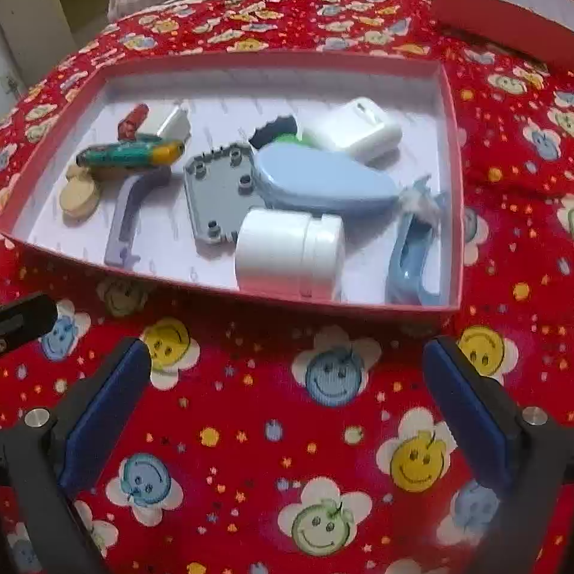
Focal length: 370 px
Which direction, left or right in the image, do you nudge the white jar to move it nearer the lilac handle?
left
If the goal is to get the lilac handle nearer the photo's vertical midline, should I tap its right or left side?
left
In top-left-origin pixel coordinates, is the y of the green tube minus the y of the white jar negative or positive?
negative
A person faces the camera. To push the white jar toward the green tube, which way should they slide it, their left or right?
right
